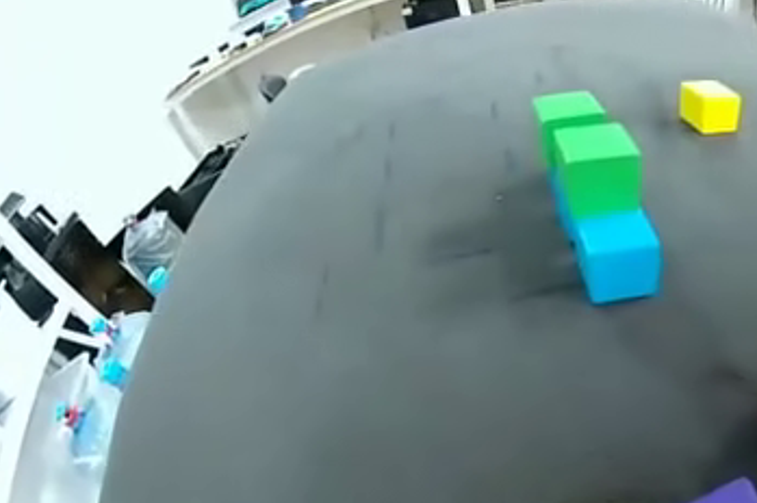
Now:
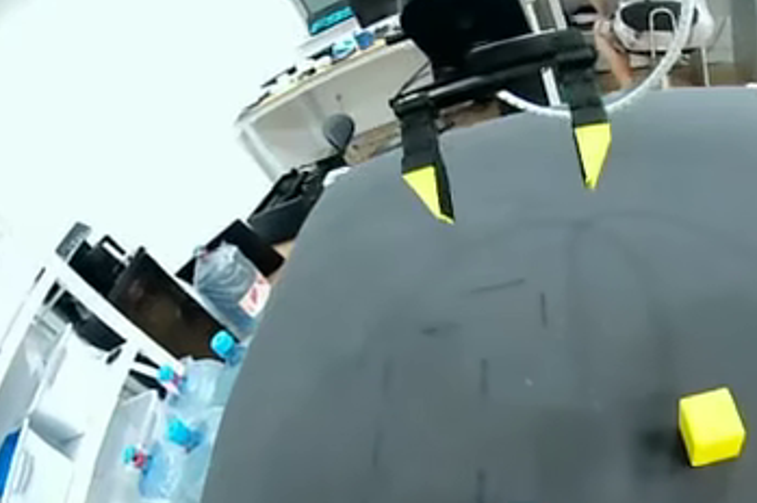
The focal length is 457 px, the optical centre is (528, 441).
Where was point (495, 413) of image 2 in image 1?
[511, 122]
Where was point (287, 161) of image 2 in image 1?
[212, 140]
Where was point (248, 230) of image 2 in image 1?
[177, 197]
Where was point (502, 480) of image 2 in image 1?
[529, 149]
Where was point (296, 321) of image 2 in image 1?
[279, 139]
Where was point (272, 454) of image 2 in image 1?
[257, 211]
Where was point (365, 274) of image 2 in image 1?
[353, 96]
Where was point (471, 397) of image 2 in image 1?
[484, 119]
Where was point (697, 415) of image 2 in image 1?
[698, 87]
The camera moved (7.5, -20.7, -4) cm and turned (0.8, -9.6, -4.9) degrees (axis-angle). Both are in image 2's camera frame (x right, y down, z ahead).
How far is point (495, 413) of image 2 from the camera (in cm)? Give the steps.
Match in image 1: (511, 122)
Lens distortion: too large to triangulate
Estimated depth ≈ 31.3 cm
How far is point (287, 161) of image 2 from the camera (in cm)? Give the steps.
Match in image 1: (212, 140)
Lens distortion: too large to triangulate
Estimated depth ≈ 217.3 cm
